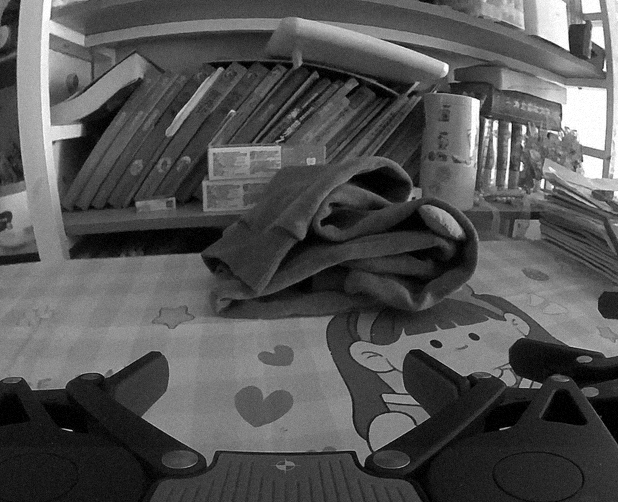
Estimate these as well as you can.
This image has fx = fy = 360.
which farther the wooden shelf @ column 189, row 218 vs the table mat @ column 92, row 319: wooden shelf
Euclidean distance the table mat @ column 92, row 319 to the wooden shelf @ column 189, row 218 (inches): 7.5
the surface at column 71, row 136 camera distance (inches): 15.7
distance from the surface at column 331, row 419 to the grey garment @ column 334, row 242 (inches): 5.6
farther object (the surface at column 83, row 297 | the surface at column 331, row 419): surface at column 83, row 297
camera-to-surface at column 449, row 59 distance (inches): 22.6
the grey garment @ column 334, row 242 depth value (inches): 11.2
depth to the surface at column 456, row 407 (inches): 2.9
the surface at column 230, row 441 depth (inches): 6.6
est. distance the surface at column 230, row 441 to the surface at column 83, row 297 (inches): 8.9
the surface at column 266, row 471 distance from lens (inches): 2.1
